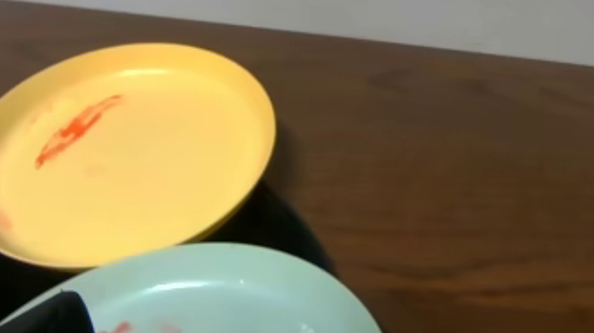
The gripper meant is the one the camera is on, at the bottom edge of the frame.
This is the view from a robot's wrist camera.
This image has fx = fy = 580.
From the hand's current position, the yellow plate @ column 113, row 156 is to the left.
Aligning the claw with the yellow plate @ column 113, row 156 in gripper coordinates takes 16 centimetres to the left and 10 centimetres down.
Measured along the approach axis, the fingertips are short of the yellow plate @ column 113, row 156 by 24 centimetres.
